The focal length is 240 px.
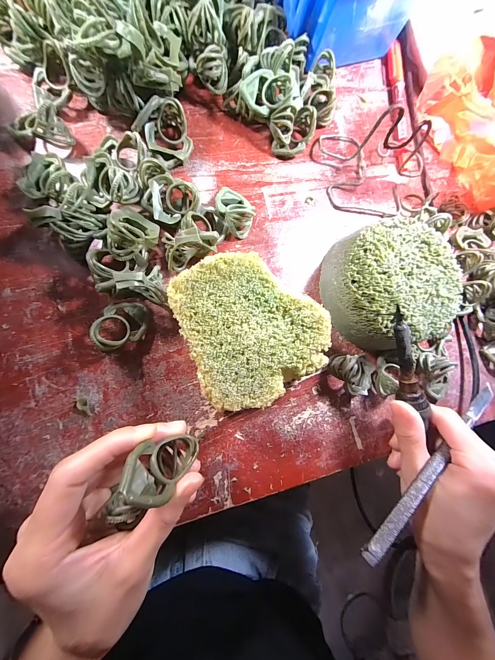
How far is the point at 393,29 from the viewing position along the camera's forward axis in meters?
0.23

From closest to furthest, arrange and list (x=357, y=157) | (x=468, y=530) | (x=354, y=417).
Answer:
(x=468, y=530) → (x=354, y=417) → (x=357, y=157)

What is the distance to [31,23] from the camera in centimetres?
16.7

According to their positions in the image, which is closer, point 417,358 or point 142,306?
point 142,306

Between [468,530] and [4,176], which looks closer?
[468,530]

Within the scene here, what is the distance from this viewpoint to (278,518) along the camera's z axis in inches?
12.59

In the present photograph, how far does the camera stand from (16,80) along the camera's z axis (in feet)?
0.62

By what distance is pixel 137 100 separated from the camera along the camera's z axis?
182mm

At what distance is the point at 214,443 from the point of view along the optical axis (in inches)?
7.44

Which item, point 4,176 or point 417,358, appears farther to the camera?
point 417,358

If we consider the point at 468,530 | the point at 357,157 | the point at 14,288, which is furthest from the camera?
the point at 357,157

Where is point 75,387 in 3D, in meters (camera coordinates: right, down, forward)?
(-0.123, 0.042, 0.174)

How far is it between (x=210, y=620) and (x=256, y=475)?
0.15 meters

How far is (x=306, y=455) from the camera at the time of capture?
0.665 feet

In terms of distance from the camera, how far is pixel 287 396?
204 mm

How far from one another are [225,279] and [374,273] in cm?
11.3

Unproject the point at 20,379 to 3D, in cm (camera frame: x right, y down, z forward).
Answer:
(-15.7, 3.4, 16.8)

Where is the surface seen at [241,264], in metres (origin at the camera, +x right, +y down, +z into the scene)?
(-0.004, -0.045, 0.166)

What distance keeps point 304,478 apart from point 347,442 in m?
0.05

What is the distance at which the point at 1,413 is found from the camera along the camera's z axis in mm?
163

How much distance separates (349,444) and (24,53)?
0.40 meters

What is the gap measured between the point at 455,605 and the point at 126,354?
298 mm

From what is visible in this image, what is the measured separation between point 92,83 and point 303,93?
0.576 ft
